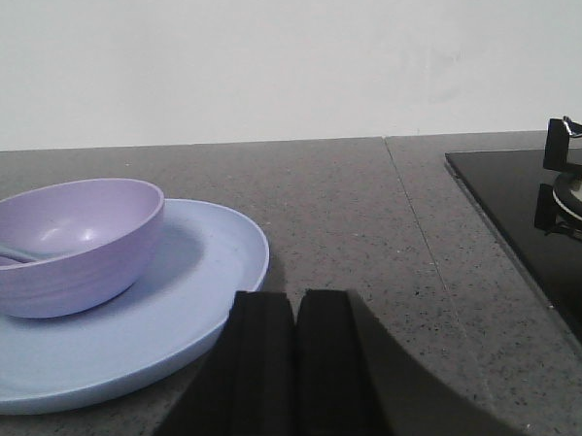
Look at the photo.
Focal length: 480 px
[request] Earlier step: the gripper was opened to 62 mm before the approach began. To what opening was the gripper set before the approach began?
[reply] 62 mm
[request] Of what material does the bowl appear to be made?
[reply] The bowl appears to be made of plastic.
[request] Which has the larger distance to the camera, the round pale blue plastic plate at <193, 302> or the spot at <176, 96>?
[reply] spot at <176, 96>
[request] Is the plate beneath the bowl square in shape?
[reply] No, it is round.
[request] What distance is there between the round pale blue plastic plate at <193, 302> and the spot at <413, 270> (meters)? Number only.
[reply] 0.154
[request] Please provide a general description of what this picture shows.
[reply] A purple bowl rests on a pale blue plate on a speckled brownish-grey surface, with a dark gripper at the bottom edge and part of a black object at the right.
